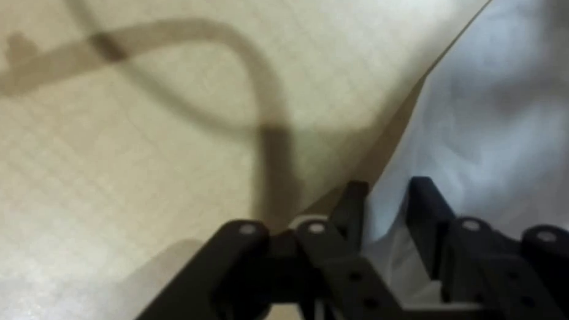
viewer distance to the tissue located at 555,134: 17.8 cm.
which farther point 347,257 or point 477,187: Point 477,187.
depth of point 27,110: 15.3 cm.
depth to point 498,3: 17.2 cm.
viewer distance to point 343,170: 17.0 cm.
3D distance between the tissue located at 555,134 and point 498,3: 5.8 cm.
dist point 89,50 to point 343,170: 9.8 cm.
